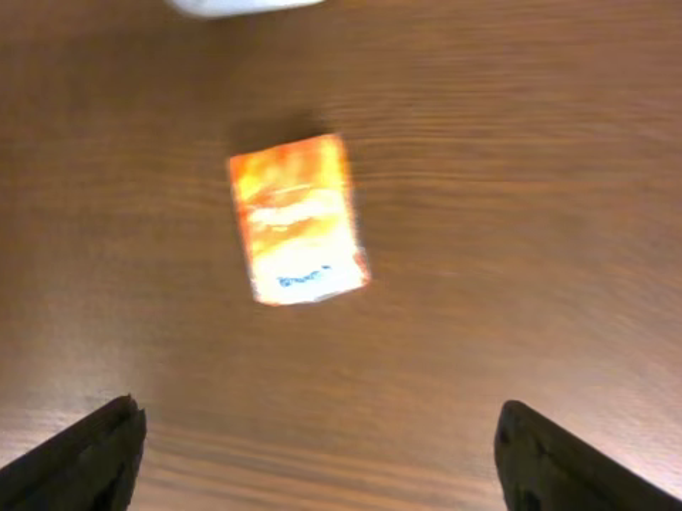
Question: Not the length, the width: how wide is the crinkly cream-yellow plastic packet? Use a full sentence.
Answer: For the crinkly cream-yellow plastic packet, the width is 5.4cm.

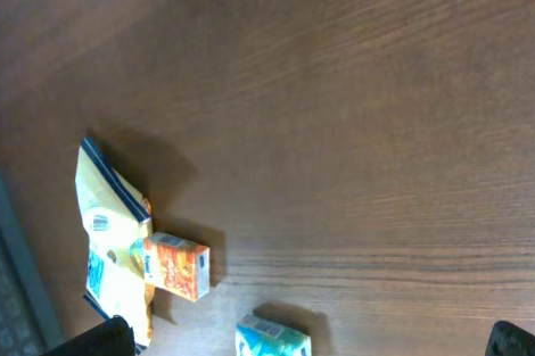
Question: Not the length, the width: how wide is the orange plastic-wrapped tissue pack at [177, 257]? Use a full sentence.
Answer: For the orange plastic-wrapped tissue pack at [177, 257], the width is 7.4cm.

